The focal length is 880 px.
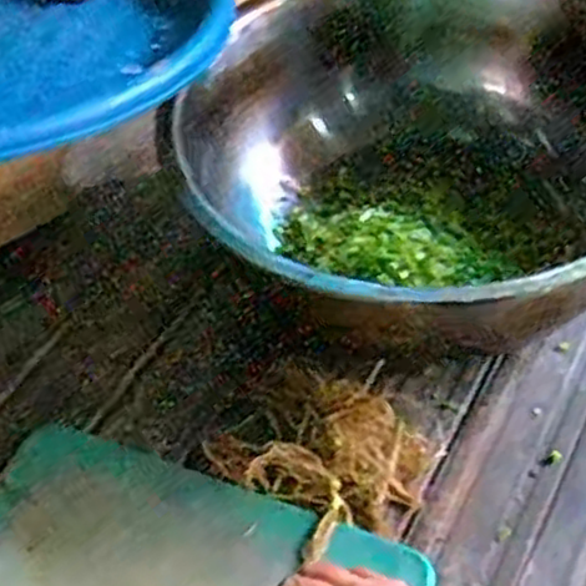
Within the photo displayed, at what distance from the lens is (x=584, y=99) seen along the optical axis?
677 millimetres

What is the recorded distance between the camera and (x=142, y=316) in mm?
661

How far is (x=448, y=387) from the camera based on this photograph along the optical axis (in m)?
0.627

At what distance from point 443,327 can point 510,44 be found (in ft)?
0.812

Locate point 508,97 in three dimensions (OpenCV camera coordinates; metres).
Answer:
(0.177, -0.161, 0.724)

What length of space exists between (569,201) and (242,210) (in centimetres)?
25.7

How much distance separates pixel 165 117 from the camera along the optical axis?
637mm

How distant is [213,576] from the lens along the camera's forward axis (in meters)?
0.549

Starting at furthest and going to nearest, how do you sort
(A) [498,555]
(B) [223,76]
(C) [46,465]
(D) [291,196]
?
(D) [291,196], (B) [223,76], (C) [46,465], (A) [498,555]

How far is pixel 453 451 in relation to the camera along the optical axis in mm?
600

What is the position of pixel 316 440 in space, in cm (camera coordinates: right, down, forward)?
(1.5, 9.9, 58.3)

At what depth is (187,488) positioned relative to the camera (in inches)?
22.80

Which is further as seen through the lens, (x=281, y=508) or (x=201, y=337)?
(x=201, y=337)

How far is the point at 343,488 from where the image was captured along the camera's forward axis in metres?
0.575

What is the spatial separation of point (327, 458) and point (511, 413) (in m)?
0.143

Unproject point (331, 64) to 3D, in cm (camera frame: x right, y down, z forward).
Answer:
(3.1, -18.9, 72.6)

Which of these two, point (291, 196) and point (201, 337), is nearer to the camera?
point (201, 337)

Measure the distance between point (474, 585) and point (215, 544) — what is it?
16.4 cm

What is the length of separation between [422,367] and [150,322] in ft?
0.670

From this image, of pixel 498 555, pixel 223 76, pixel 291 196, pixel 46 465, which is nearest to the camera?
pixel 498 555

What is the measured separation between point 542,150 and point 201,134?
0.275 meters

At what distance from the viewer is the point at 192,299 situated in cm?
66.0
